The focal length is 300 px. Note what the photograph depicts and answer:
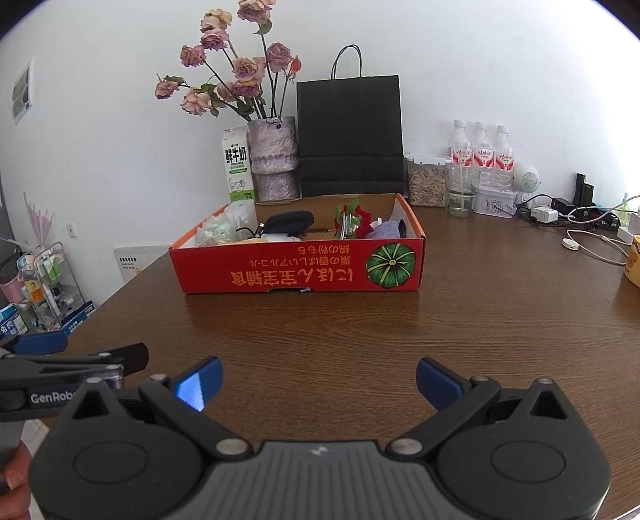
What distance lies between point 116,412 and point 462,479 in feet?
0.264

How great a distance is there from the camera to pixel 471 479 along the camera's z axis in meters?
0.041

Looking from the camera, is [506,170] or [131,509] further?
[506,170]

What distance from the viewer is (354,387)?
243mm

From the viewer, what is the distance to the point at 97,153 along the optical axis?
0.919 m

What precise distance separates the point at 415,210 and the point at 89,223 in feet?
4.800

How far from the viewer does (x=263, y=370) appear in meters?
0.269

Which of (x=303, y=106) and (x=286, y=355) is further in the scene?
(x=303, y=106)

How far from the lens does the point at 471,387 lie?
84 millimetres

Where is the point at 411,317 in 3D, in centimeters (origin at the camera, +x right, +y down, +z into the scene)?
(10.0, 3.1, 32.0)

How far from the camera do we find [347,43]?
595 millimetres

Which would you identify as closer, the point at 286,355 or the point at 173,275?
the point at 286,355

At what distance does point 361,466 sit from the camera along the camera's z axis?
4.9 centimetres

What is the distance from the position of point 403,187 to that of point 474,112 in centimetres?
31.6

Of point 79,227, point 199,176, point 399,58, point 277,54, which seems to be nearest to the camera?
point 277,54

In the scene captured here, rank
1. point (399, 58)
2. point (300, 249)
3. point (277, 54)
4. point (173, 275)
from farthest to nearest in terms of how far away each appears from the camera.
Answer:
point (399, 58) > point (277, 54) > point (173, 275) > point (300, 249)

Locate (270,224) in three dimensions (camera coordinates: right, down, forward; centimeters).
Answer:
(-7.4, -9.4, 42.5)

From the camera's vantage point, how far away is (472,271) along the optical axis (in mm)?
395

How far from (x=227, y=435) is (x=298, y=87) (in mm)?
766

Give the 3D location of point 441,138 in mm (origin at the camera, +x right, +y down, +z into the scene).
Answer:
(323, -405, 682)

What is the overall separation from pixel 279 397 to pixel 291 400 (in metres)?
0.011

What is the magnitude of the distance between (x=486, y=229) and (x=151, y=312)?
62.9 cm

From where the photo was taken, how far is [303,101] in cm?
62.8
